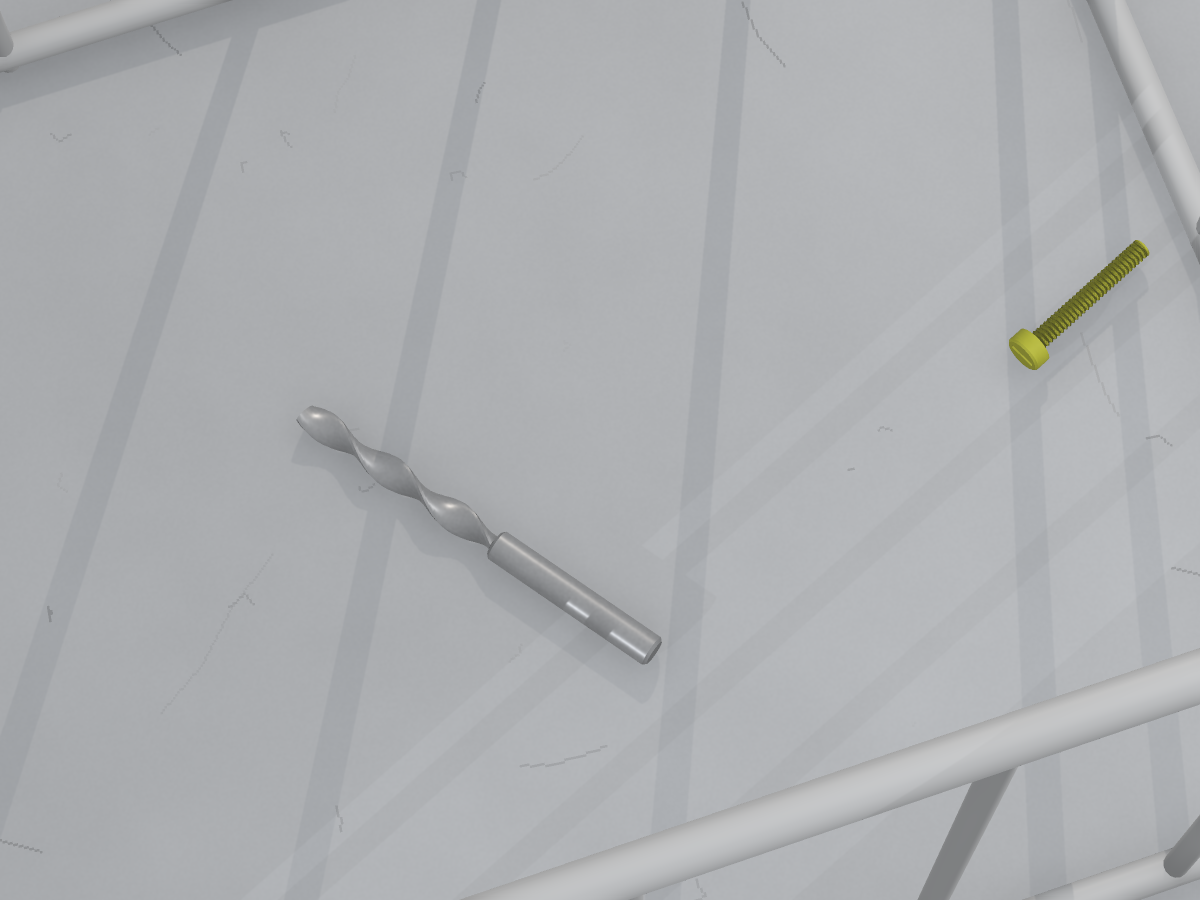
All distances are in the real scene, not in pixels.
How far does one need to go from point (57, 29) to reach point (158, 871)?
16.3cm

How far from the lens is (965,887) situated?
1.898ft

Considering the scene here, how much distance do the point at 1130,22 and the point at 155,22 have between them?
186mm

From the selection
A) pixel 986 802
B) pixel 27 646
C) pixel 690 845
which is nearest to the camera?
pixel 690 845

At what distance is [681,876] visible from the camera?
15.72 inches

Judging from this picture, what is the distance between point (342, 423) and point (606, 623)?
0.062m

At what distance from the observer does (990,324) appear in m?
0.611

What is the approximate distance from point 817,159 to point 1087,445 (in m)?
0.075

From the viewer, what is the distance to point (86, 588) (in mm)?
597

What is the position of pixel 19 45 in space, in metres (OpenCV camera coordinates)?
(-0.110, -0.077, 0.622)

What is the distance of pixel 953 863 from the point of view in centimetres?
47.2

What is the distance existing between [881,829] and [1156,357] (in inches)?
4.09

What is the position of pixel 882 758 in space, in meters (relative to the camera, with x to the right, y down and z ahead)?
(0.035, 0.038, 0.403)

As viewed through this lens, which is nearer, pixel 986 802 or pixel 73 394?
pixel 986 802

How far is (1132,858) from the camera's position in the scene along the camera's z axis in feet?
1.902

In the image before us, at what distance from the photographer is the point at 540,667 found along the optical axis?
59.2cm

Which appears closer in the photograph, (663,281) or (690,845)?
(690,845)

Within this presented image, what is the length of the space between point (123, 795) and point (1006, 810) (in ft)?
0.518

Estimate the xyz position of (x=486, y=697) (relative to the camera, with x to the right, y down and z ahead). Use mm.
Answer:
(-20, 45, 590)

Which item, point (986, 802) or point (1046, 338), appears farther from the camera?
point (1046, 338)

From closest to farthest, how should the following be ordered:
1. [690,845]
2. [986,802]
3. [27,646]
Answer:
[690,845] → [986,802] → [27,646]

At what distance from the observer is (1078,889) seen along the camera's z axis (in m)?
0.570

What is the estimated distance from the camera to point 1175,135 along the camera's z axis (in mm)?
614
